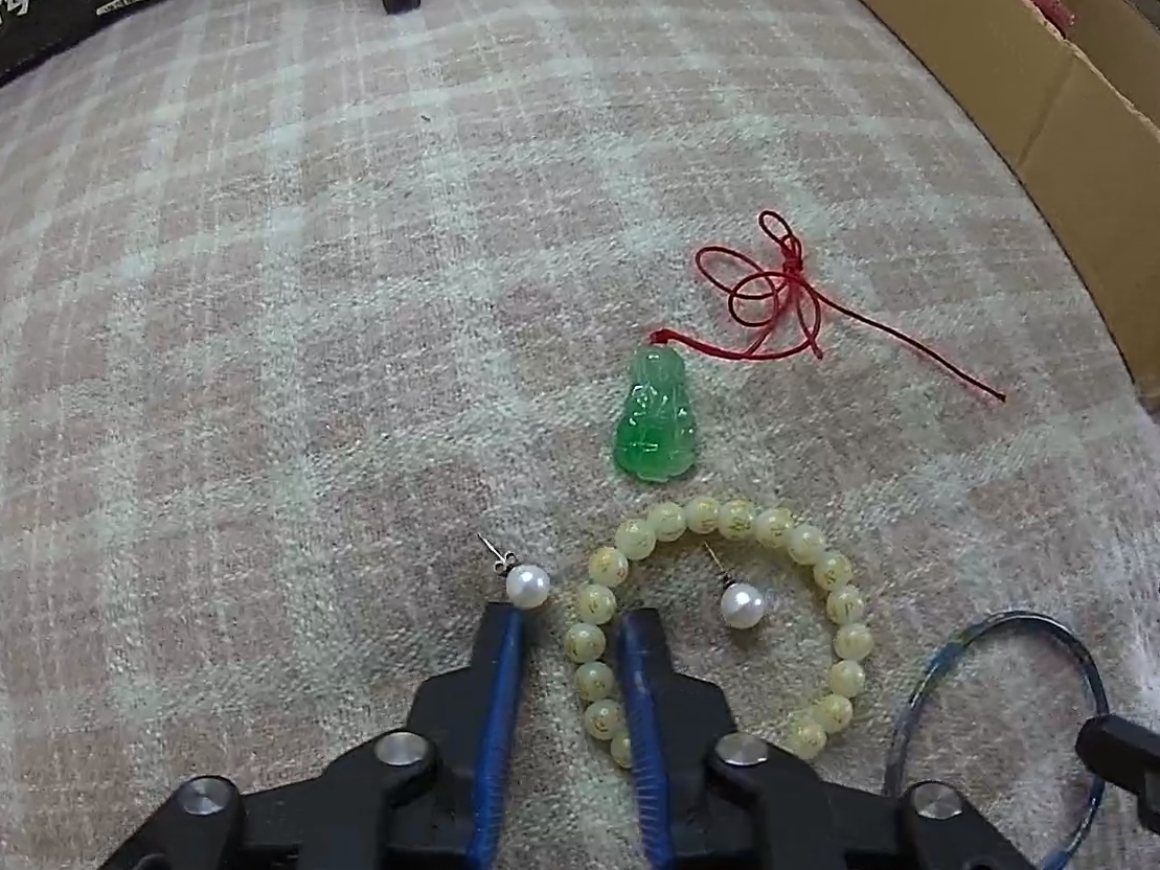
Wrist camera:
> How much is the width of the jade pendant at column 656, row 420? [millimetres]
About 17 millimetres
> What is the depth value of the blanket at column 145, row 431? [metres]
About 0.130 metres
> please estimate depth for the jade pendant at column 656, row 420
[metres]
About 0.134 metres
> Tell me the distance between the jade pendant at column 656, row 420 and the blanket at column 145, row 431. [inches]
About 4.7 inches
